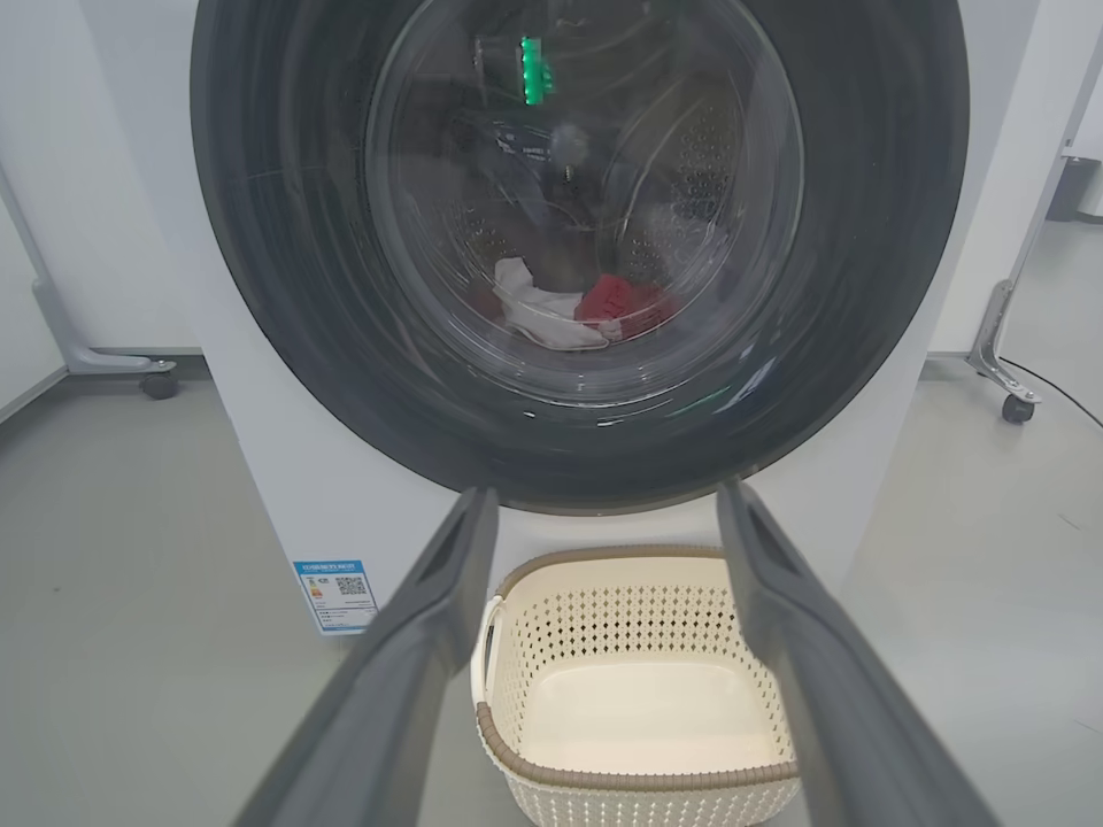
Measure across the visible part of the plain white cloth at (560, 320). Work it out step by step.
Actual span: about 10.3 cm
Edges: (494, 280), (604, 346)
Span in the image = sqrt((604 - 494)^2 + (346 - 280)^2) = 128 px
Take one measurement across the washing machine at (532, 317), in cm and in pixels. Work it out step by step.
Actual span: about 56.8 cm
Edges: (192, 317), (934, 317)
Span in the image = 934 - 192 = 742 px
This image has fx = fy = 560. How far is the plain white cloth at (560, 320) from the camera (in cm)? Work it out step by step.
Distance from the camera = focal length * actual span / span in the image = 560 * 10.3 / 128 = 45.1 cm
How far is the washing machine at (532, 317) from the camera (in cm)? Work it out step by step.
Distance from the camera = focal length * actual span / span in the image = 560 * 56.8 / 742 = 42.9 cm
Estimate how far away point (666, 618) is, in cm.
57.8
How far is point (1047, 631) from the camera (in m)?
0.741
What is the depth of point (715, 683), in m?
0.569
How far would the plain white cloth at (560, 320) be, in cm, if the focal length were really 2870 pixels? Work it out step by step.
Distance from the camera = focal length * actual span / span in the image = 2870 * 10.3 / 128 = 230.9 cm
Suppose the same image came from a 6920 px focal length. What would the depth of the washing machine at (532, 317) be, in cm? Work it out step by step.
Distance from the camera = focal length * actual span / span in the image = 6920 * 56.8 / 742 = 529.7 cm
